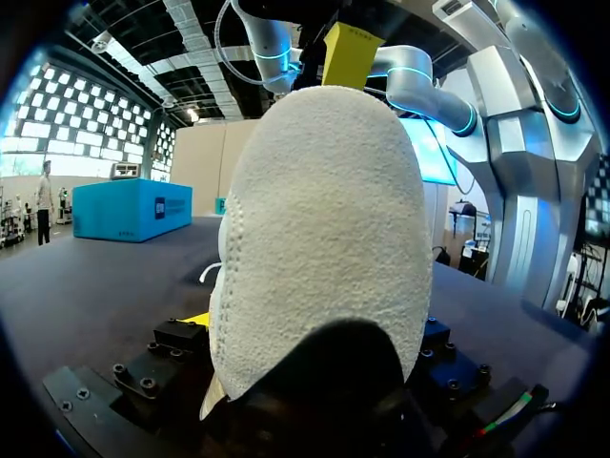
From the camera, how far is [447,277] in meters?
0.276

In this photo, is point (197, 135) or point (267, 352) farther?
point (197, 135)

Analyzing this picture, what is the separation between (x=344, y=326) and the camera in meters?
0.043

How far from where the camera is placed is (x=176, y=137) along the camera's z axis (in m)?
2.179

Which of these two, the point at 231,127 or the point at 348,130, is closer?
the point at 348,130

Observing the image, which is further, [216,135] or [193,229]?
[216,135]

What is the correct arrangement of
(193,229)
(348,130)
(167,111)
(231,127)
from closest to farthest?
(348,130) < (193,229) < (231,127) < (167,111)

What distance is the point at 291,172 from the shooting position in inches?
1.78

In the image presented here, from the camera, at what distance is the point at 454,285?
0.237 m

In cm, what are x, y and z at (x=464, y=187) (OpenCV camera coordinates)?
(233.7, -66.8, 217.9)

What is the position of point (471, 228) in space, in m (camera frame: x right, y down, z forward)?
(2.286, -0.068, 2.043)

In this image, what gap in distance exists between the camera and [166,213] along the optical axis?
0.464 metres

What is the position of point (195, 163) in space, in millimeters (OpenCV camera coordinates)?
(-1400, -908, 2242)

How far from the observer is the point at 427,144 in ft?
4.812

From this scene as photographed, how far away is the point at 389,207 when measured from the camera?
0.047 meters

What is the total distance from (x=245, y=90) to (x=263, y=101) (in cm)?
72.0

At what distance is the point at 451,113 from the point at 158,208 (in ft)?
2.703

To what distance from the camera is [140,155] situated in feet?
13.416

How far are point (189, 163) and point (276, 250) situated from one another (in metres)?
2.818

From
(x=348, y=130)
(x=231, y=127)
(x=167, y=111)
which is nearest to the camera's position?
(x=348, y=130)

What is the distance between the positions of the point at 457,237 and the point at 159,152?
7.424 m

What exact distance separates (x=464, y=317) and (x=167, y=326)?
246 mm

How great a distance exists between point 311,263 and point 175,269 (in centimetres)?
26.4
